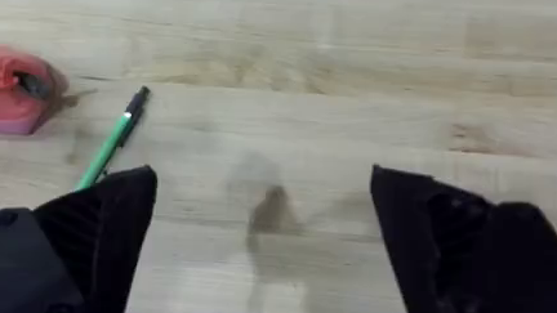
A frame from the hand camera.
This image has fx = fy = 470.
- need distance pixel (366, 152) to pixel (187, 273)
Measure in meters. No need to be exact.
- 0.20 m
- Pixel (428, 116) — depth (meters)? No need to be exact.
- 0.45 m
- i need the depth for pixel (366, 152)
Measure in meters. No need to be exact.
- 0.45 m
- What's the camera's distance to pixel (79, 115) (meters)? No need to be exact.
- 0.47 m
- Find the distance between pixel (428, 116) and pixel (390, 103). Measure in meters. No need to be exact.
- 0.04 m
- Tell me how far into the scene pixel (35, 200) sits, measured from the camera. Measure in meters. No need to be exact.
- 0.46 m
